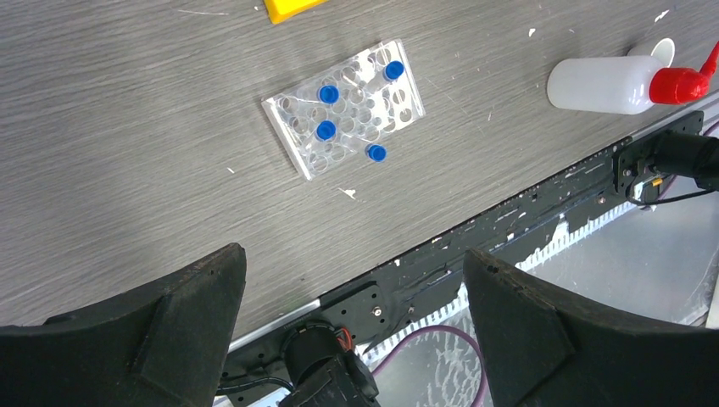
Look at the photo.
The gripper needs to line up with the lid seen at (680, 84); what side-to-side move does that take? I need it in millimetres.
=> 300 millimetres to the right.
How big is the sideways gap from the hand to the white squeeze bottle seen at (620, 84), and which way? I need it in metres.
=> 0.270 metres to the right.
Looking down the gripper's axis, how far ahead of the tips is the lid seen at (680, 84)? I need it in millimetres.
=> Roughly 220 millimetres.
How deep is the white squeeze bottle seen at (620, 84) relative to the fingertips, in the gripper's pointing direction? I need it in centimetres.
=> Roughly 25.2 centimetres.
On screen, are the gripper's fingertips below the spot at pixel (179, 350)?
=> No.
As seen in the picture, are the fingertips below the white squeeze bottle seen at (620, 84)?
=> Yes.
